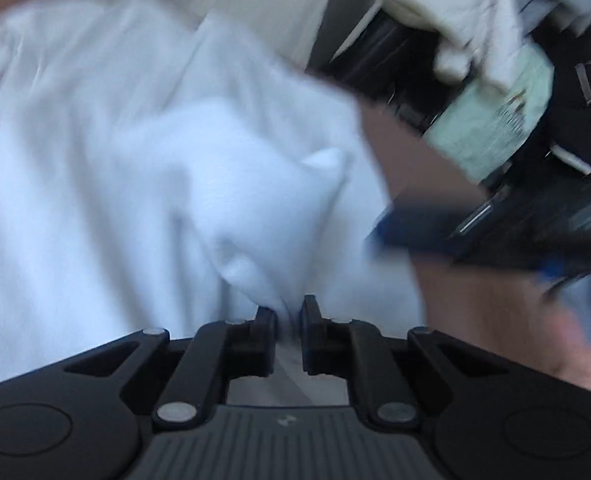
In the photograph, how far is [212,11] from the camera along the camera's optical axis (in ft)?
1.97

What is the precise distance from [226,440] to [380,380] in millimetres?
34

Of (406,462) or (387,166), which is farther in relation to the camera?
(387,166)

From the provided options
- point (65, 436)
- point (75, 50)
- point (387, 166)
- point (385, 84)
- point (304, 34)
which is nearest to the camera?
point (65, 436)

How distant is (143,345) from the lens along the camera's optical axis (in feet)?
0.28

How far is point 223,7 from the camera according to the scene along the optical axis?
0.60 meters

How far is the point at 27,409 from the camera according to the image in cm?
5.4

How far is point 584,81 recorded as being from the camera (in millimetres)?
1006

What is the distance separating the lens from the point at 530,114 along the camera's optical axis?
3.482ft

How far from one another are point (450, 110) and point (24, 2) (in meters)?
1.09

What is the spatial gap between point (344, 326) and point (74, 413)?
0.07m

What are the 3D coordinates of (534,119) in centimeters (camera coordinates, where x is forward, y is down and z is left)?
(107.8, -41.1, -84.3)

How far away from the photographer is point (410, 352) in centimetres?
8.9

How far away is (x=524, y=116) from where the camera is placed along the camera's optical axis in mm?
1046

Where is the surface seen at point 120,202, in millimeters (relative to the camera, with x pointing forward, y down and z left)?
(163, -17, 82)

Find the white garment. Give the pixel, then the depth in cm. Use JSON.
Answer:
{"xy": [89, 167], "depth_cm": 16.5}

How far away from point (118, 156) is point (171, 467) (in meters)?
0.17
